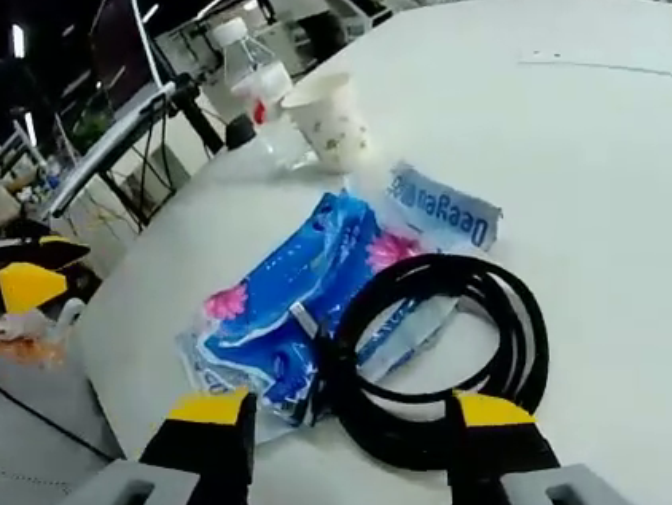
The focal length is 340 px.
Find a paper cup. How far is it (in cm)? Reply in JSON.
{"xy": [319, 105], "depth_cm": 26.0}
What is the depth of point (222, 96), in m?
4.128
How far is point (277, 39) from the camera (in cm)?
333.3
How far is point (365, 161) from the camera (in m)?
0.311
